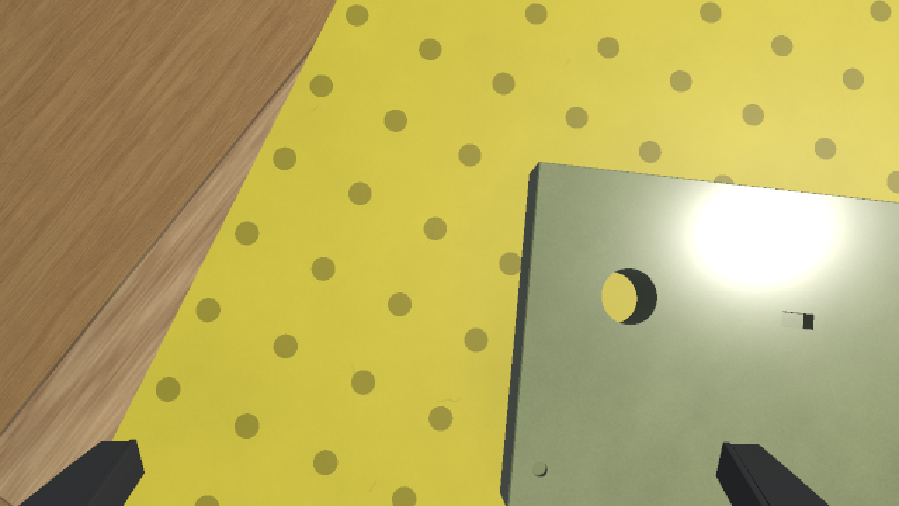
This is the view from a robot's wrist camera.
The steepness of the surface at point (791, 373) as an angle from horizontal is 0 degrees.
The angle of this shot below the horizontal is 84 degrees.
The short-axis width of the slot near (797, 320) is 6 millimetres.
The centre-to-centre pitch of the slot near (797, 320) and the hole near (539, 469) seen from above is 108 millimetres.
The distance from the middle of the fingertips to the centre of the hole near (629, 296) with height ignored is 80 millimetres.
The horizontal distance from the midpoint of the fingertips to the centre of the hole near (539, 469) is 48 millimetres.
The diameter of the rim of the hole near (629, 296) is 20 millimetres.
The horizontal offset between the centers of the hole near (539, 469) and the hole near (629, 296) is 68 millimetres.
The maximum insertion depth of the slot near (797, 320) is 6 millimetres.
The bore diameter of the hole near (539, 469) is 5 millimetres.
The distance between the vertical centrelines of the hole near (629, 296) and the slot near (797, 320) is 62 millimetres.
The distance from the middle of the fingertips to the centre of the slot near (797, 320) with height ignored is 136 millimetres.
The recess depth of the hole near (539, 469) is 3 millimetres.
